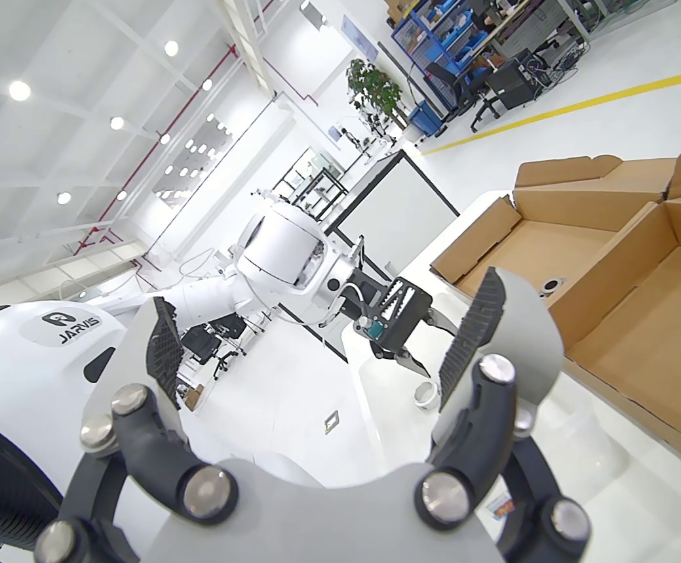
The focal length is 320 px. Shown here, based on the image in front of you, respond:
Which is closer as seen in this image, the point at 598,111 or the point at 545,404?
the point at 545,404

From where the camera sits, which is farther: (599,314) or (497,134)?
(497,134)

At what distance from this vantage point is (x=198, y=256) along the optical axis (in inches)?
231.56

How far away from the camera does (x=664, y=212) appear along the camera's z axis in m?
0.35

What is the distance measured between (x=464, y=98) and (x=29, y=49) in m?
4.67

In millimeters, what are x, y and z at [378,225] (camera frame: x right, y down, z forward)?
(125, -200, 1152)

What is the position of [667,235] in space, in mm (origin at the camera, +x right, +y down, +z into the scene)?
(391, -55, 360)

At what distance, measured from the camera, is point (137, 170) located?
5552 mm

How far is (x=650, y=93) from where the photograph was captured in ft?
5.63

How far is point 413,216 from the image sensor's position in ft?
3.85

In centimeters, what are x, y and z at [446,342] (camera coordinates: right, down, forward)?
(18.5, 11.1, 56.9)

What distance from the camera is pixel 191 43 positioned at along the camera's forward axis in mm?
4404

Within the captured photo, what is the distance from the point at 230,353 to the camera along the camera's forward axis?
180.44 inches

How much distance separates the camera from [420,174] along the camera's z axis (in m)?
1.13

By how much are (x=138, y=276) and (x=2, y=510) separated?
646.1cm

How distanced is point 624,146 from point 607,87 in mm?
927

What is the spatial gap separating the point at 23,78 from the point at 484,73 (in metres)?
4.86

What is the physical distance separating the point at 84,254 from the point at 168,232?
1448 mm

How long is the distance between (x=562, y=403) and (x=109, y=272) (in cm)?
679.2

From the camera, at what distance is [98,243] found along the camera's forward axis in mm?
5622

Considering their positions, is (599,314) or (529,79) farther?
(529,79)

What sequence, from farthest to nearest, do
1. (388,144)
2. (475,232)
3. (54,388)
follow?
(388,144), (475,232), (54,388)

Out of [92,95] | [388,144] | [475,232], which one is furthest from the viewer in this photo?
[388,144]
